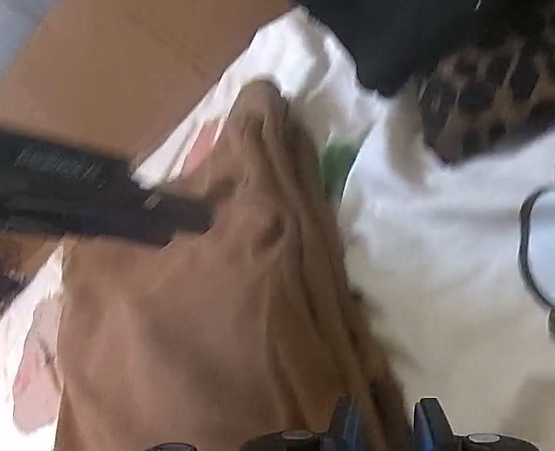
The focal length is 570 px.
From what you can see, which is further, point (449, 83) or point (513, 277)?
point (449, 83)

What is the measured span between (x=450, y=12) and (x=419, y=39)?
23 millimetres

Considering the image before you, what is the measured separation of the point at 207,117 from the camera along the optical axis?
57.1 cm

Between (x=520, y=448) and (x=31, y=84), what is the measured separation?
759mm

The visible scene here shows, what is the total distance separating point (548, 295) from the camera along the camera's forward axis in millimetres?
198

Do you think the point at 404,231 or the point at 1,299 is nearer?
the point at 404,231

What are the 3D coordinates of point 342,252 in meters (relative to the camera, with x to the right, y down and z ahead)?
(0.033, 0.014, 0.288)

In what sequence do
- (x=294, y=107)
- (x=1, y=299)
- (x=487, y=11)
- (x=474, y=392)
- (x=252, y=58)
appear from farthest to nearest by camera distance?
(x=1, y=299), (x=252, y=58), (x=294, y=107), (x=487, y=11), (x=474, y=392)

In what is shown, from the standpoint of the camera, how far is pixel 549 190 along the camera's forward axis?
21.4cm

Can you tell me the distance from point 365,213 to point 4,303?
2.497 feet

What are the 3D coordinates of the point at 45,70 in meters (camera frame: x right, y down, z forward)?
(-0.309, -0.202, 0.682)

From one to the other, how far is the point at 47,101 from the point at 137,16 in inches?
7.62

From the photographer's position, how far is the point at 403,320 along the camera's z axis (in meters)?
0.241

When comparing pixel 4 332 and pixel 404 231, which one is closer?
pixel 404 231

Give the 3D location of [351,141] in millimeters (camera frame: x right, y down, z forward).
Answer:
(44, -51, 344)

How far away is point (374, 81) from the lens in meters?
0.304

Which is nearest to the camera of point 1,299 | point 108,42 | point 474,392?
point 474,392

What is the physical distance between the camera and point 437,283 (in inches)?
9.46

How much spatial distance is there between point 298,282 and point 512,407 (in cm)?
11.3

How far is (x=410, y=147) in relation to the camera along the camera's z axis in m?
0.301

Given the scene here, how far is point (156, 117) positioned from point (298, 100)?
1.099 feet

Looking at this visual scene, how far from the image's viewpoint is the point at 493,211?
0.233 metres

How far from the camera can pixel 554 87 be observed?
0.227 metres
